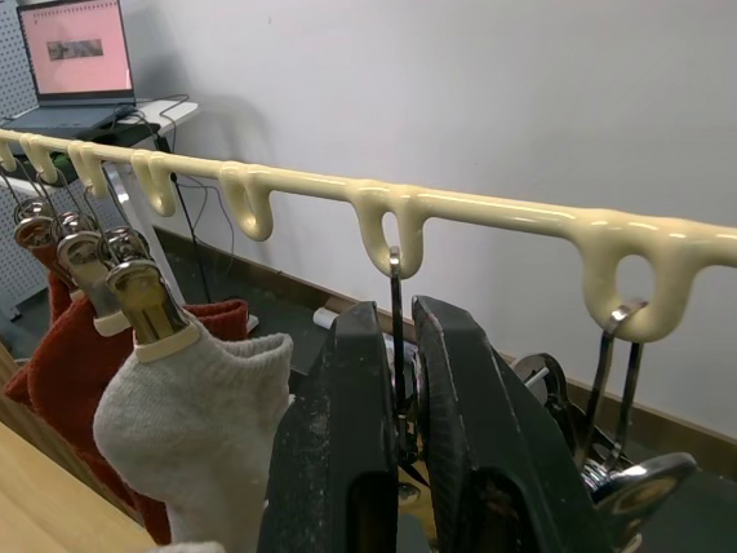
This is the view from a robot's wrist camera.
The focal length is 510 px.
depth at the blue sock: Can't see any blue sock.
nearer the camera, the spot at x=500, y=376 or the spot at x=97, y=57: The spot at x=500, y=376.
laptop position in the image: x=74, y=52
